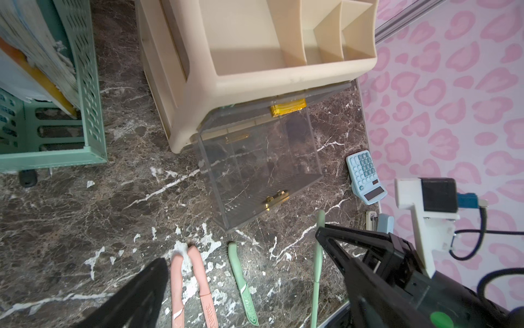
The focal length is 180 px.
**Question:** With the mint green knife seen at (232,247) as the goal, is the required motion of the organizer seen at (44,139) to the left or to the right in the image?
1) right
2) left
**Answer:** 1)

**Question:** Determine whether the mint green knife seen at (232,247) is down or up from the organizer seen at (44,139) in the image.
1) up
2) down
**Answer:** 2)

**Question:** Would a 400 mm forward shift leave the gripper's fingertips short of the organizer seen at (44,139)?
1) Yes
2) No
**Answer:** 2)

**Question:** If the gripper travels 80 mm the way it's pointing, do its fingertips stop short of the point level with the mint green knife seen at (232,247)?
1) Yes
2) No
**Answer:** 1)

